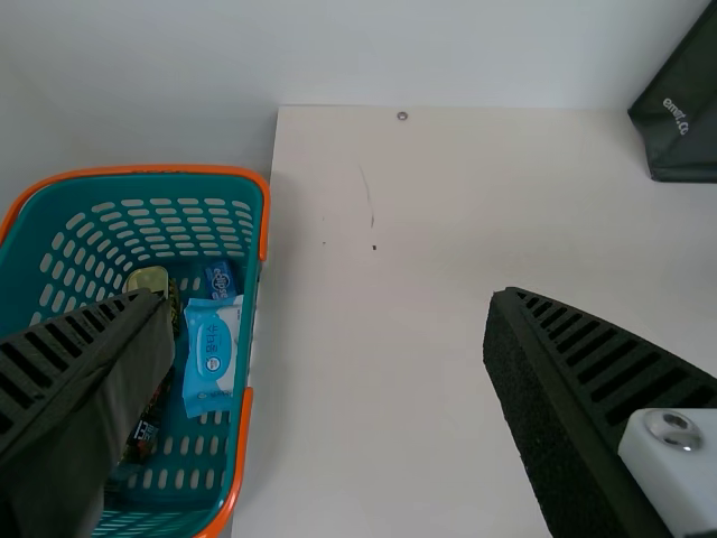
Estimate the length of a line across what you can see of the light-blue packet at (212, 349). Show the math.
Physical span ≈ 13.9 cm
Edge pixels: (210, 410), (214, 300)
Span in pixels = √((214 − 210)² + (410 − 300)²) = 110 px
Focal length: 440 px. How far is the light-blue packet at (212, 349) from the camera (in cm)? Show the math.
Depth = focal length × physical span / span in pixels = 440 × 13.9 / 110 = 55.6 cm
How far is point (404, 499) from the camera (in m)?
0.389
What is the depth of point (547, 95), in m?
0.595
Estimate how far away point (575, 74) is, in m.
0.565
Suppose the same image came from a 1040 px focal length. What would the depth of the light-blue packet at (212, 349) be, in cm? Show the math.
Depth = focal length × physical span / span in pixels = 1040 × 13.9 / 110 = 131.4 cm
